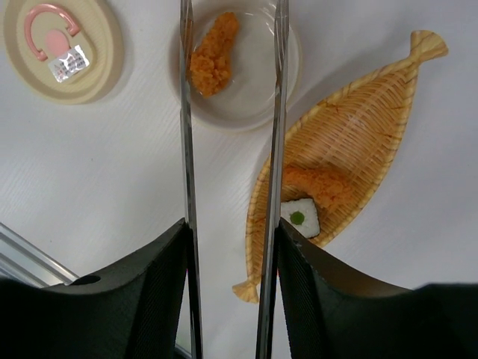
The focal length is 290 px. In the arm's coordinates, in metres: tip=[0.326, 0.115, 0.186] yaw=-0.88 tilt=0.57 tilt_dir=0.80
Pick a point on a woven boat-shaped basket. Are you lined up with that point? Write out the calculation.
Woven boat-shaped basket: pixel (351, 134)
Going straight down, the gripper lands at: (245, 152)
Offset right in the picture ≈ 0.104 m
Offset up in the picture ≈ 0.023 m
Picture right, in the arm's axes = (cos(yaw), sin(yaw)) = (cos(-0.88), sin(-0.88)) = (0.637, -0.771)
Picture up, in the arm's axes = (-sin(yaw), cos(yaw)) = (0.771, 0.637)
Move = offset right * picture right + offset up * picture up = 0.104 * (0.637, -0.771) + 0.023 * (0.771, 0.637) = (0.084, -0.066) m
Goal = tip + move = (0.326, 0.115) + (0.084, -0.066) = (0.410, 0.049) m
Distance to move = sqrt(0.084^2 + (-0.066)^2) = 0.107 m
Lined up (within 0.02 m)? 0.107 >= 0.02, so no
